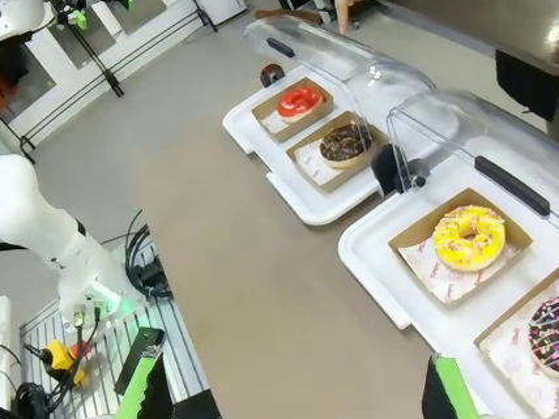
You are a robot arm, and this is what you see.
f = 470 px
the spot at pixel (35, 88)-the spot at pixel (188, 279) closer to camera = spot at pixel (188, 279)
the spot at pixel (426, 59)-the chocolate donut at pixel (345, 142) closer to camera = chocolate donut at pixel (345, 142)
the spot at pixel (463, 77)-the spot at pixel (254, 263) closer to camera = spot at pixel (254, 263)
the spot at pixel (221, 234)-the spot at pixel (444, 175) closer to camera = spot at pixel (444, 175)
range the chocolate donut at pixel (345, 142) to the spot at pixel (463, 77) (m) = 1.751
